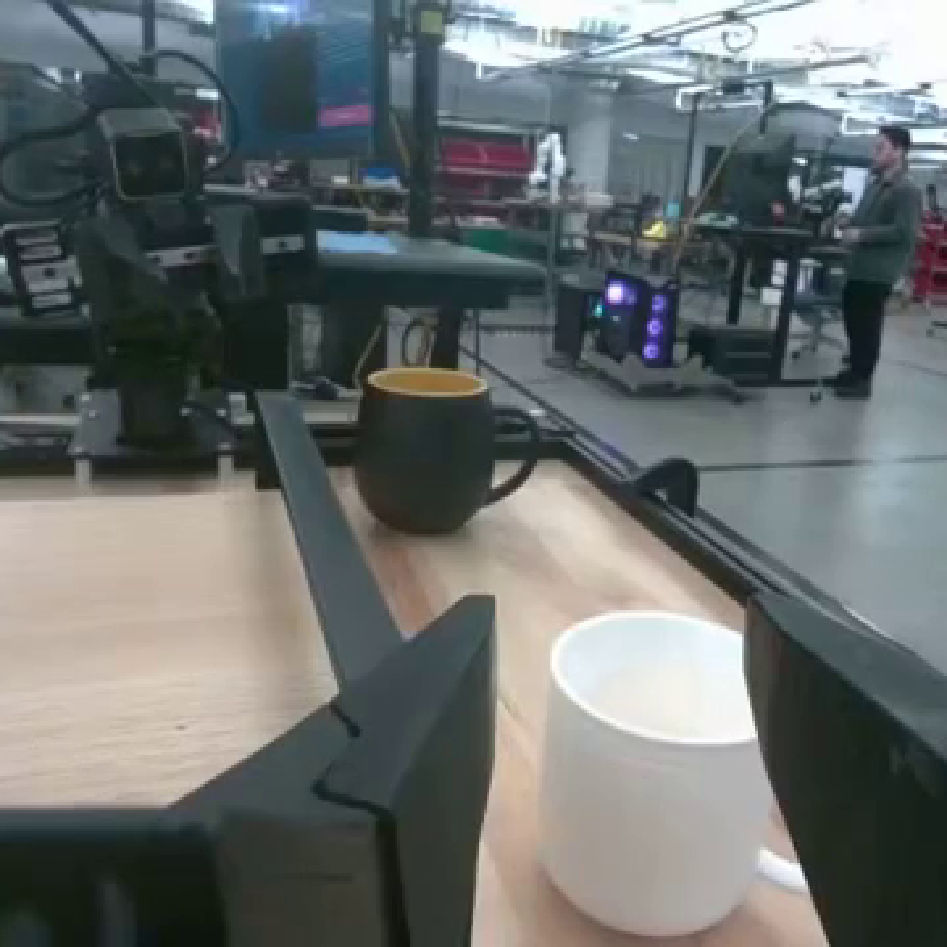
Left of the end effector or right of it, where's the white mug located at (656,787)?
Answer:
Right
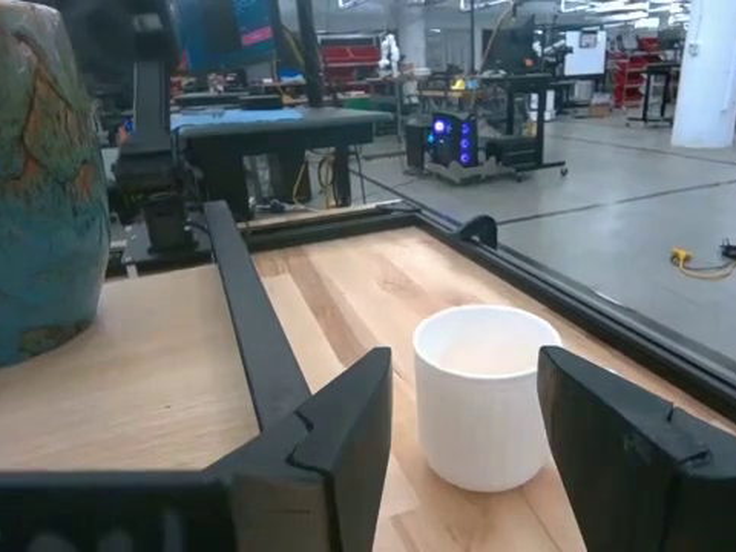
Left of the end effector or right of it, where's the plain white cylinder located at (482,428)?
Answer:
Right
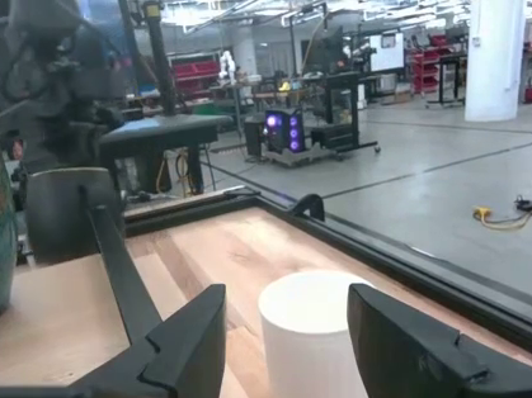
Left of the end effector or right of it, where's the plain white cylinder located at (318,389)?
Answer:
Right
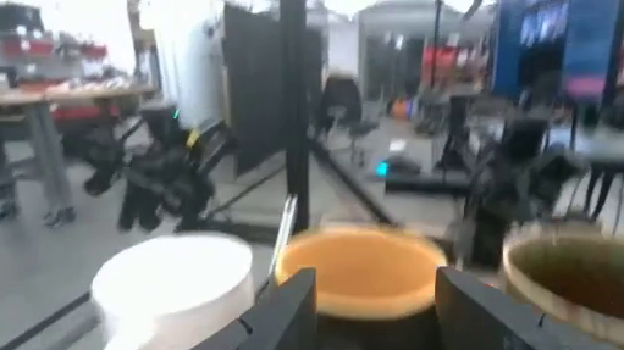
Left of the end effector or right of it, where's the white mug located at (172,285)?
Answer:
Left
